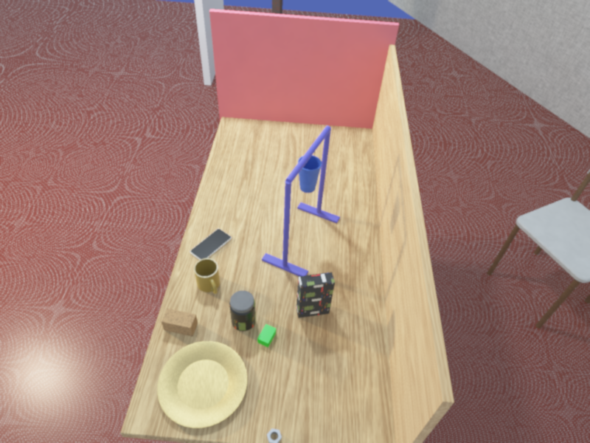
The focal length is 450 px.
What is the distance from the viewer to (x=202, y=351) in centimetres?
126.6

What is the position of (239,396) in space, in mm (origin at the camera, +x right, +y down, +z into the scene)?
(-146, 461, 1181)

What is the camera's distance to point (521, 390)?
2.169 metres

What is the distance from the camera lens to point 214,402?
117.9 centimetres

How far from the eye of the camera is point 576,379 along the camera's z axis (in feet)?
7.288

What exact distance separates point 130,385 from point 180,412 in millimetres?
1105

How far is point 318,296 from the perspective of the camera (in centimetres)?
129.4

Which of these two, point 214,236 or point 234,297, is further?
point 214,236

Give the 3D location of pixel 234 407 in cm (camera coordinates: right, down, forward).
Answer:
(-15.7, 48.0, 116.1)

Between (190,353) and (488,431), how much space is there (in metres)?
1.518

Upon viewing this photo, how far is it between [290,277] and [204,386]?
431mm

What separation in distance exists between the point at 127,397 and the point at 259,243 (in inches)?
43.53

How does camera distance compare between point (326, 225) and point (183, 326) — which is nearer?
point (183, 326)

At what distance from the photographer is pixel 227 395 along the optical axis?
1.190 metres

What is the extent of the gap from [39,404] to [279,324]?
1.404 meters

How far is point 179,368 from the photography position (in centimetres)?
123.4

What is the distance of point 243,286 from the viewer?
1.434 m

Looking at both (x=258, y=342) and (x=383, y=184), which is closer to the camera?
(x=258, y=342)

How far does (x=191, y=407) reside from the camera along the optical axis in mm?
1168

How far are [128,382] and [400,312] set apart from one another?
1496 millimetres

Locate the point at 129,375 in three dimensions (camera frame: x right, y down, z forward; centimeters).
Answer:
(-78.9, 73.3, 214.0)
